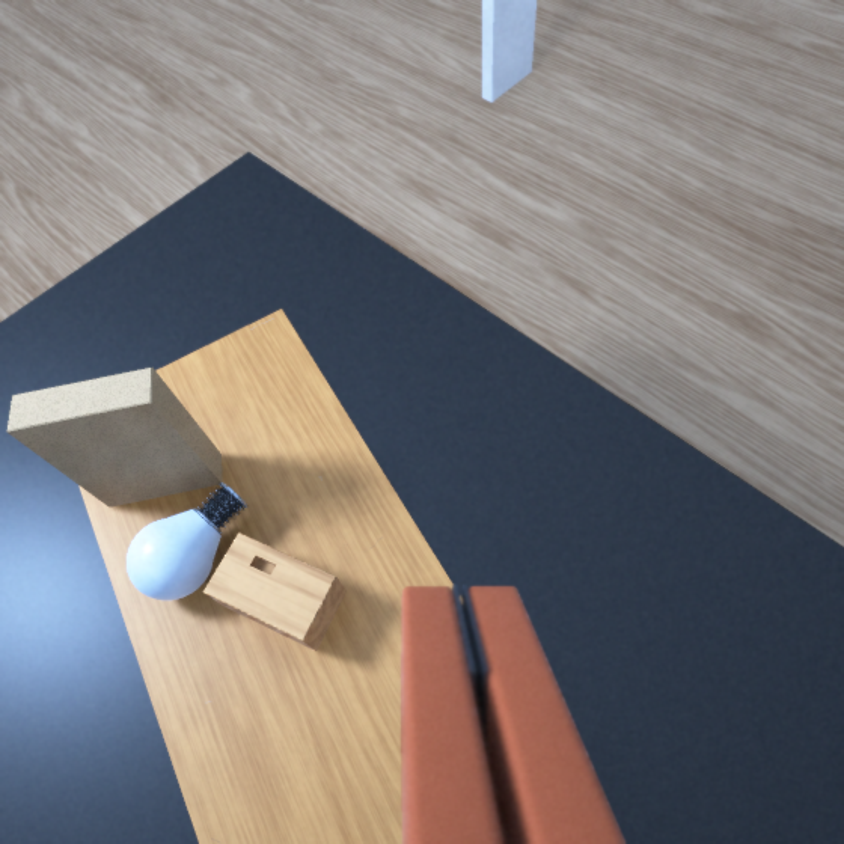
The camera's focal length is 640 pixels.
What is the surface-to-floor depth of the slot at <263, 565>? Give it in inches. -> 0.3 inches
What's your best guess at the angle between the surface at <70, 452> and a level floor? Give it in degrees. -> 90°
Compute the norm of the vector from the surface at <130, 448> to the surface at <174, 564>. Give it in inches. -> 3.1 inches
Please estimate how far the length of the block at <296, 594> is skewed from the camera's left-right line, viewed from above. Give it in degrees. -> 25°
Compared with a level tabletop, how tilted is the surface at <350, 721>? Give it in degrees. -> 0°
